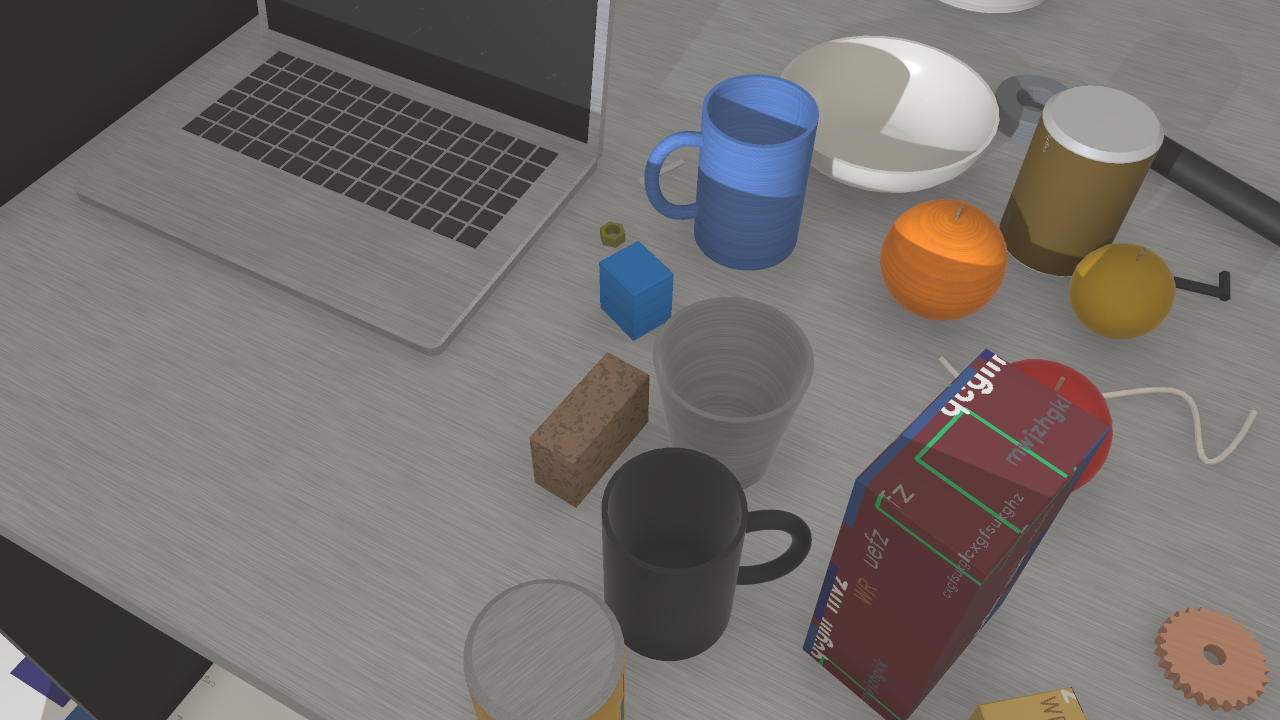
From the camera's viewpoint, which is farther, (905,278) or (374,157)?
(374,157)

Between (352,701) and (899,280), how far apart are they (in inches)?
15.94

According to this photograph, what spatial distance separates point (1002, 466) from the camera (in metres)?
0.435

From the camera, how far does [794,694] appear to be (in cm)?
54.7

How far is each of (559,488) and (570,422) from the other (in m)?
0.042

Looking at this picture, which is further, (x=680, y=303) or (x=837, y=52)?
(x=837, y=52)

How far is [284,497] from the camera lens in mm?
616

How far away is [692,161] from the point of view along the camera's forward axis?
2.637 feet

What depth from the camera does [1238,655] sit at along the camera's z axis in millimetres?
553

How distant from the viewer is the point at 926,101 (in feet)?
2.713

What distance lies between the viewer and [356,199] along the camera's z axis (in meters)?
0.755

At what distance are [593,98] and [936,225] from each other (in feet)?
0.851

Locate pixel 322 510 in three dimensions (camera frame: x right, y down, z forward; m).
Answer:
(-0.182, 0.086, 0.611)

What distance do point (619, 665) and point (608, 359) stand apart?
228mm

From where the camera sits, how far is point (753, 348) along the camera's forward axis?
616mm

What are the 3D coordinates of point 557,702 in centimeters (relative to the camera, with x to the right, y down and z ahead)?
(-3.2, 13.5, 41.8)

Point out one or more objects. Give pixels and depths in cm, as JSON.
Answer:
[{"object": "bowl", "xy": [894, 112], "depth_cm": 83.4}, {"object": "mug", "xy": [681, 531], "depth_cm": 58.2}]

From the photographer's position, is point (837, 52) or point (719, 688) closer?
point (719, 688)
